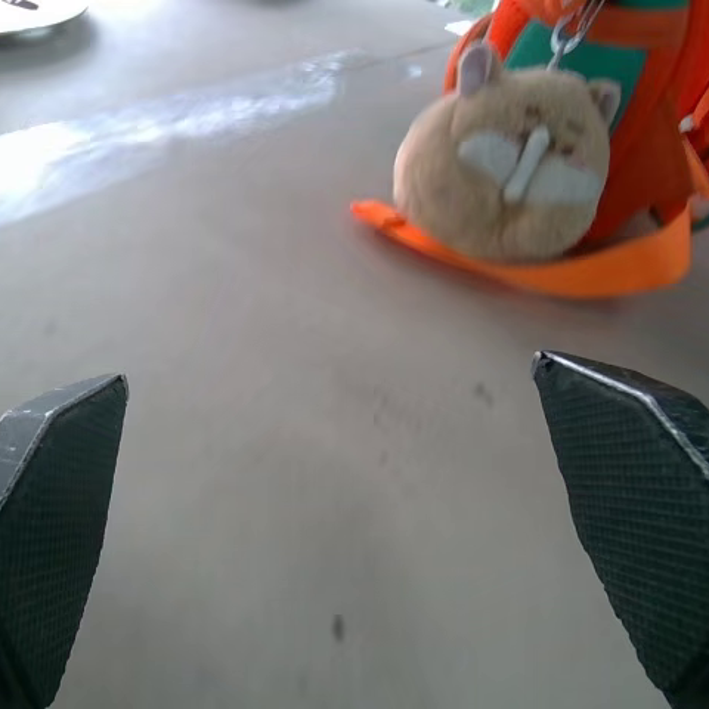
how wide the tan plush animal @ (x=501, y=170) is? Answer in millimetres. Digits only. 74
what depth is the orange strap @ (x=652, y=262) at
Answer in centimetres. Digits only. 23.1
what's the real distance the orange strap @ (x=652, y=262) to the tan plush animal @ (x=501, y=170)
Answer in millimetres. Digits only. 77
